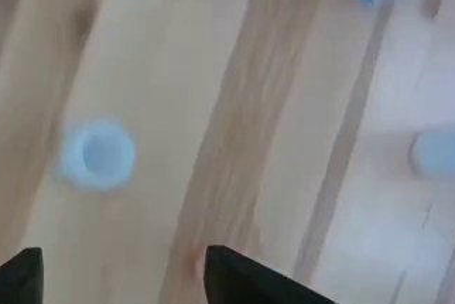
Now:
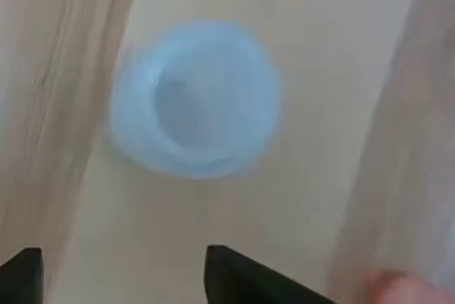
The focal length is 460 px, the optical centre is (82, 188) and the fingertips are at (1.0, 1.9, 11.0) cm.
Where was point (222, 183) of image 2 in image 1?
[113, 192]
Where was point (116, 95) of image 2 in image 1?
[62, 148]
